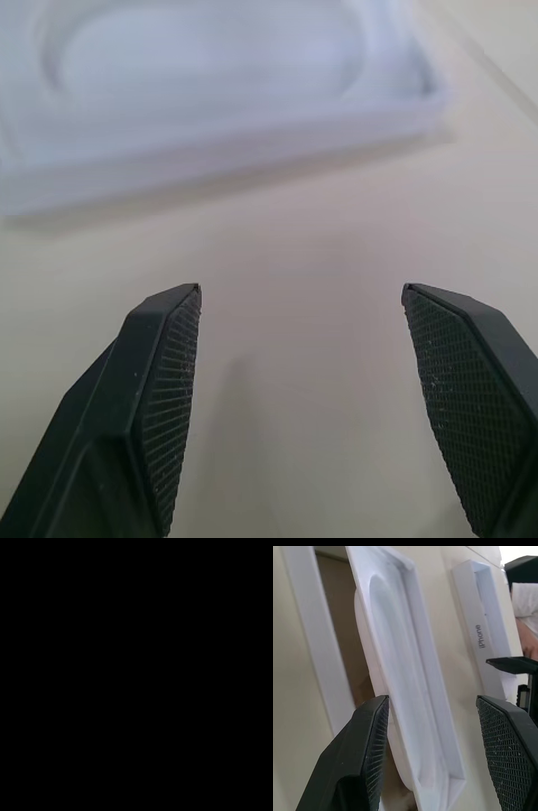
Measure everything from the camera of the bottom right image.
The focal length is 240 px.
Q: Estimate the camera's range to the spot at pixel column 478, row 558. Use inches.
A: Estimated at 16.7 inches.
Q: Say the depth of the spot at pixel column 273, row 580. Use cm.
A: Approximately 11.4 centimeters.
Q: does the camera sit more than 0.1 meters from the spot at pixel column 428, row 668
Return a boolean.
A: true
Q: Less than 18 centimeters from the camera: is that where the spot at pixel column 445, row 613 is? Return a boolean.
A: false
